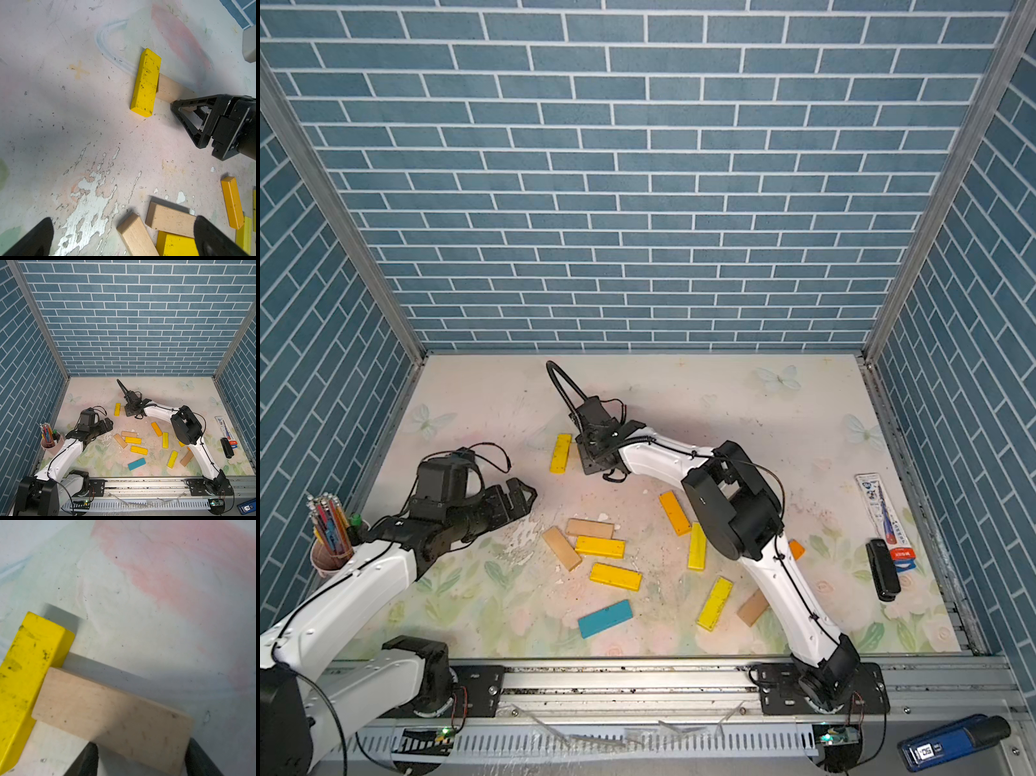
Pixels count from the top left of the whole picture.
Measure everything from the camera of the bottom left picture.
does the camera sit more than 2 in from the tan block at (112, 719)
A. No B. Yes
B
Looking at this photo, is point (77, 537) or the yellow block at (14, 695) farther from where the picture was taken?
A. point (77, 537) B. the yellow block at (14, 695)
A
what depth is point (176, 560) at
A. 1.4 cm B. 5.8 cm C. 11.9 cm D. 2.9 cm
C
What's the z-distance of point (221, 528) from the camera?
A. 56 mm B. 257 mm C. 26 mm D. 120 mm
D
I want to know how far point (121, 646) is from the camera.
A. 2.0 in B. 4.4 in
B
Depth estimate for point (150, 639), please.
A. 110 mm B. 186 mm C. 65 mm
A
